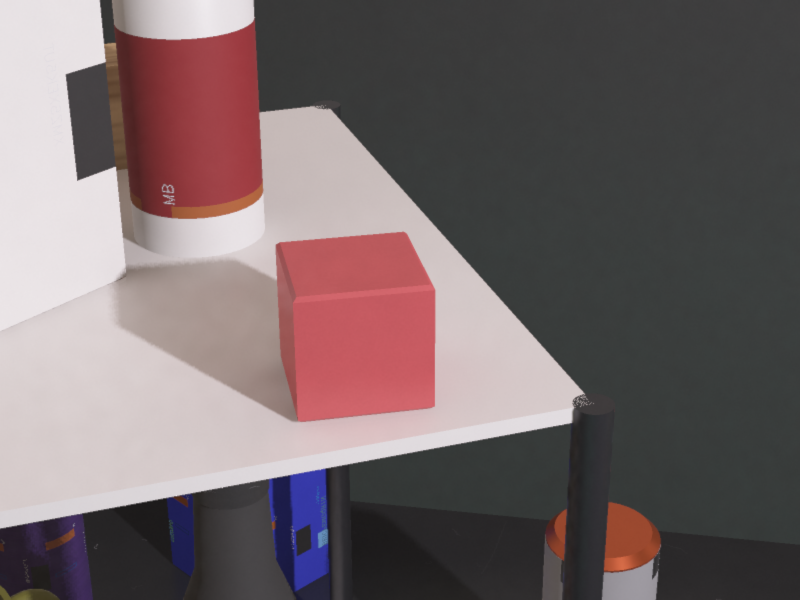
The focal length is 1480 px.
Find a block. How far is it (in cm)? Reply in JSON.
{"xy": [356, 326], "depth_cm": 41.3}
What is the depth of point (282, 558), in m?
0.84
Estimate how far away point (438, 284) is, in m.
0.51
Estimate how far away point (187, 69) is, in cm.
49.6
